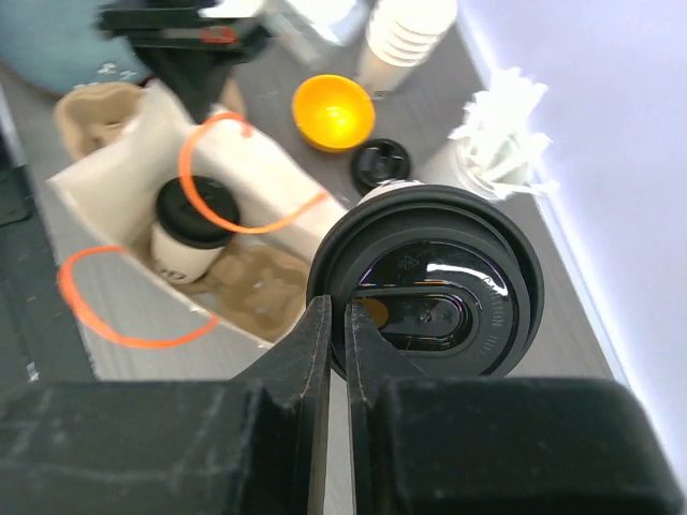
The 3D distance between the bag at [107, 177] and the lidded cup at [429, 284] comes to 11.1 inches.
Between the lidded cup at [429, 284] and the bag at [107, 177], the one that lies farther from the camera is the bag.
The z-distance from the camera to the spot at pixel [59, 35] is 21.5 inches.
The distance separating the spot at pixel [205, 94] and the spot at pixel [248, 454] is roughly 12.3 inches.
